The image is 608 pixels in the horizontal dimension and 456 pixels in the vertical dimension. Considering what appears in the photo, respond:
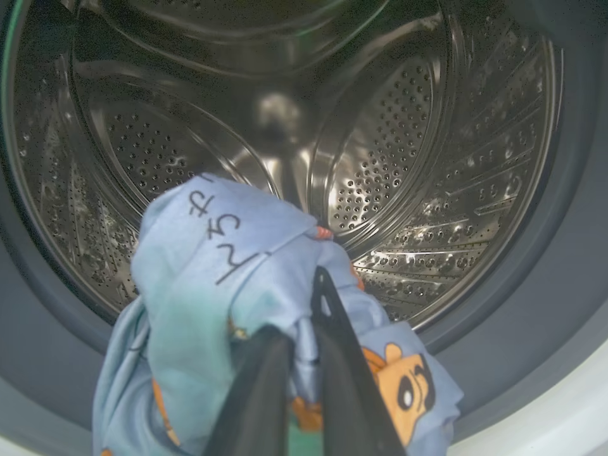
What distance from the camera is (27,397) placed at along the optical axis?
0.131m

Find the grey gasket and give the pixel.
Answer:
(603, 221)

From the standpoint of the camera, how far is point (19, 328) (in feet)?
0.505

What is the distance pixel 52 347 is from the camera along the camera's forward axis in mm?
163

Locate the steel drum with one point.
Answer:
(286, 126)

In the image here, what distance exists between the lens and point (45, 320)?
0.174 meters

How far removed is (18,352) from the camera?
14.4 centimetres

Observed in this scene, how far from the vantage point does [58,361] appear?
6.29 inches

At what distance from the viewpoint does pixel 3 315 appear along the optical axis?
151 mm
